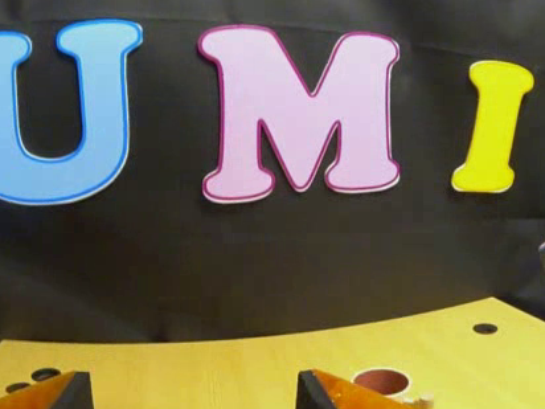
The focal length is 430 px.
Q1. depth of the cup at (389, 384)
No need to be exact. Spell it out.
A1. forty-nine centimetres

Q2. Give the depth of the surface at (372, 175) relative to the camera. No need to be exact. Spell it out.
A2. seventy-three centimetres

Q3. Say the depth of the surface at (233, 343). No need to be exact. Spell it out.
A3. seventy-seven centimetres

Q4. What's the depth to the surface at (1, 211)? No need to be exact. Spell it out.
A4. fifty-eight centimetres

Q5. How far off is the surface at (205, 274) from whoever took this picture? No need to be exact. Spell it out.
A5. seventy-one centimetres

